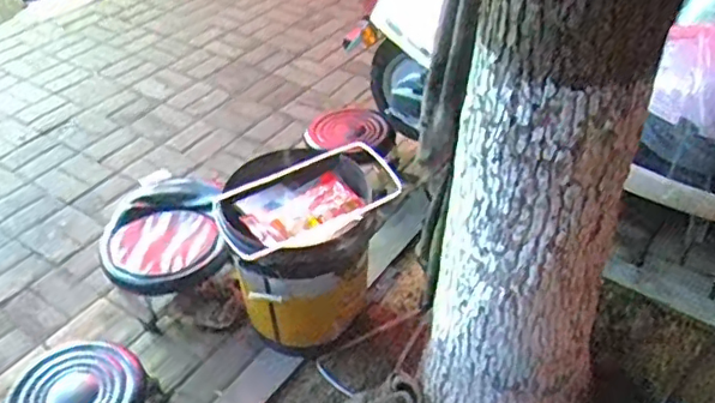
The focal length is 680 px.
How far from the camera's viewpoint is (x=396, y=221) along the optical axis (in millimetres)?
2105

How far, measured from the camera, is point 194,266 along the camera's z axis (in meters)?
1.664

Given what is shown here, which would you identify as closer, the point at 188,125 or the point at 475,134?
the point at 475,134

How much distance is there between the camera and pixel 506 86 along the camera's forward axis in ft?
3.124

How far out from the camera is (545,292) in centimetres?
114.0

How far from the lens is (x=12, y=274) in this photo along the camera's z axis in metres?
1.983

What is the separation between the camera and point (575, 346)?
1.262 m

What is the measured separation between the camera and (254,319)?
171.0 centimetres

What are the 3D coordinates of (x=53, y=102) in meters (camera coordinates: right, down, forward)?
(-1.154, -0.376, 2.590)

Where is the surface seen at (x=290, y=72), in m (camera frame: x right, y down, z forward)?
(-0.275, -0.533, 2.822)

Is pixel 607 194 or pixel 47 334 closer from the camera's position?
pixel 607 194

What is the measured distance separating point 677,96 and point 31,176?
2.011m

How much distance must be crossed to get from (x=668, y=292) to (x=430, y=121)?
124.7 centimetres

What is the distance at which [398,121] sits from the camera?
7.731ft

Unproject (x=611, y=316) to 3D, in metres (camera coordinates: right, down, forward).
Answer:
(0.674, 0.304, 1.813)

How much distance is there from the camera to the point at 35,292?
1911 millimetres

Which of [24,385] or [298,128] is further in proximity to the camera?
[298,128]

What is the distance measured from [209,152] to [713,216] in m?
1.695

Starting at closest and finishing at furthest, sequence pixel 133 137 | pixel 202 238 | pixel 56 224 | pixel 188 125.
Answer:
pixel 202 238, pixel 56 224, pixel 133 137, pixel 188 125

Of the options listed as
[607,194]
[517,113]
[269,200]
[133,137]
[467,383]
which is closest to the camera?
[517,113]

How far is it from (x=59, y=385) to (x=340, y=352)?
0.659 metres

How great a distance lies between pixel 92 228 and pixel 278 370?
800 millimetres

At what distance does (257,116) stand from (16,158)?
0.860m
